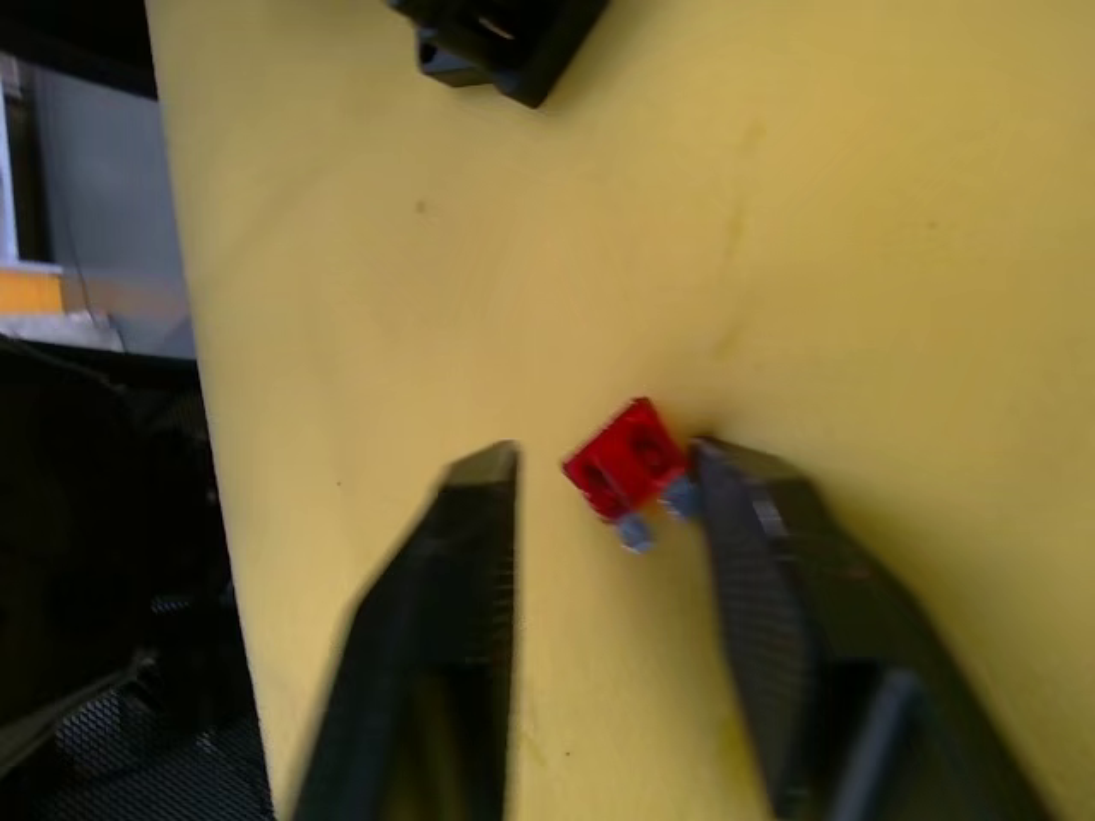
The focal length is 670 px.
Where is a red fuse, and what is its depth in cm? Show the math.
Position in the image: (633, 462)
Endpoints: (595, 511), (677, 446)
Size in the image = √((677 − 595)² + (511 − 446)²) = 105 px
Physical size ≈ 1.6 cm
Depth = focal length × physical size / size in the image = 670 × 1.6 / 105 = 10.2 cm
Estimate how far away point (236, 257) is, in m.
0.21
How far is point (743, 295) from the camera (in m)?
0.09
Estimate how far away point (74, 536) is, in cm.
25.5
